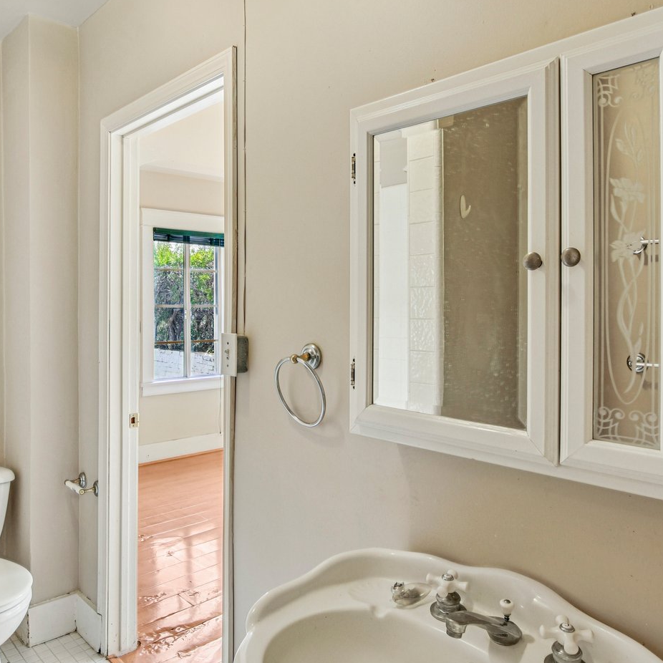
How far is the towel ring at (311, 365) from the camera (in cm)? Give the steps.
Edge pixels: (307, 343), (315, 427)
Real size ≈ 19.7 cm
Size in pixels = √((315 - 307)² + (427 - 343)²) = 84 px
Focal length ≈ 570 px
Distance from the camera = focal length × real size / size in pixels = 570 × 19.7 / 84 = 133.7 cm
